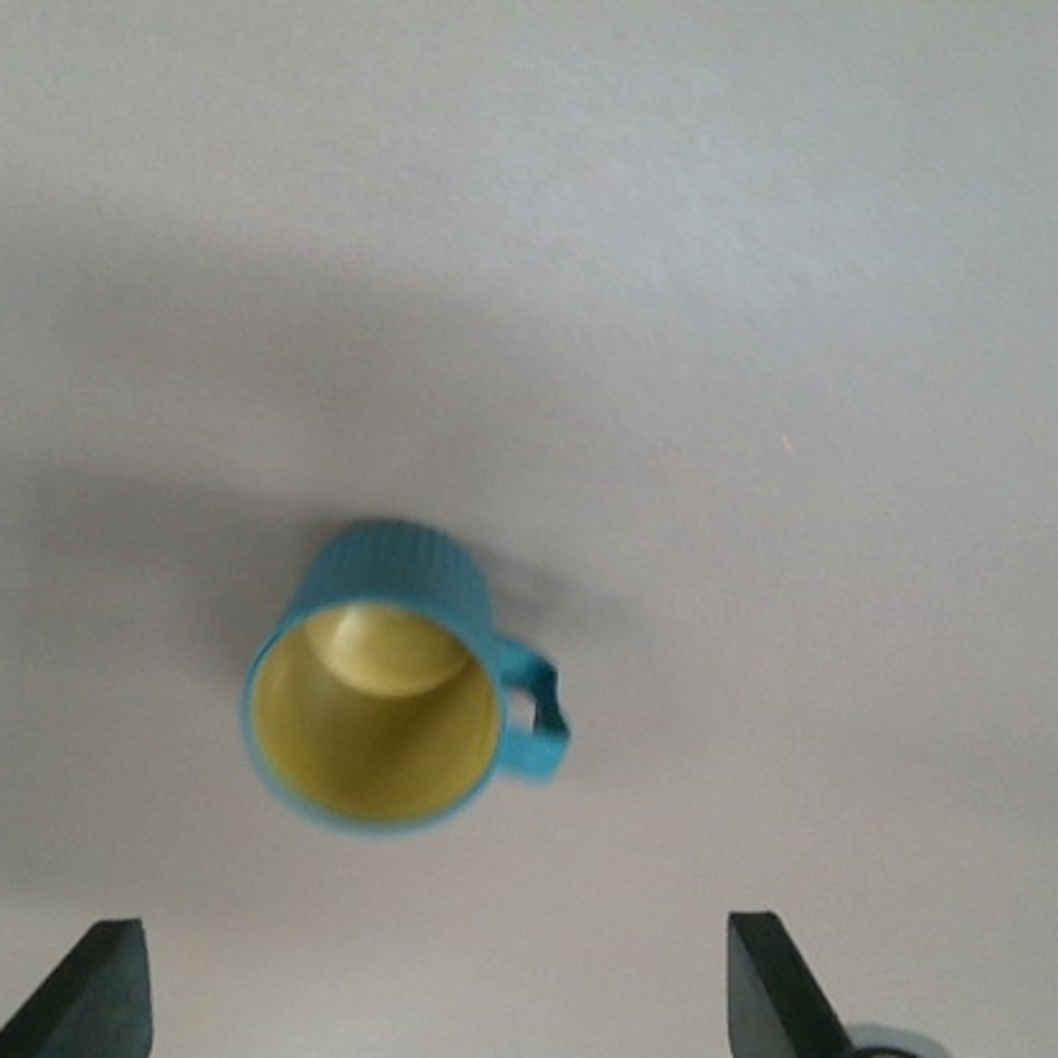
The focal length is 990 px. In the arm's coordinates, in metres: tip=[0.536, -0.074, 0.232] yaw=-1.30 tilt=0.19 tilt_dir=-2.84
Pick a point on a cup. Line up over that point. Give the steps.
Cup: at (381, 683)
Where the gripper would land: (461, 600)
Gap right in the picture ~ -0.034 m
Gap up in the picture ~ -0.056 m
Picture right, in the arm's axes = (cos(yaw), sin(yaw)) = (cos(-1.30), sin(-1.30)) = (0.267, -0.964)
Picture up, in the arm's axes = (-sin(yaw), cos(yaw)) = (0.964, 0.267)
Move = gap right * picture right + gap up * picture up = -0.034 * (0.267, -0.964) + (-0.056) * (0.964, 0.267) = (-0.063, 0.018) m
Target = tip + move = (0.536, -0.074) + (-0.063, 0.018) = (0.473, -0.056) m
Length of the move = sqrt((-0.063)**2 + 0.018**2) = 0.066 m
Already lined up (within 0.02 m)? 0.066 >= 0.02, so no
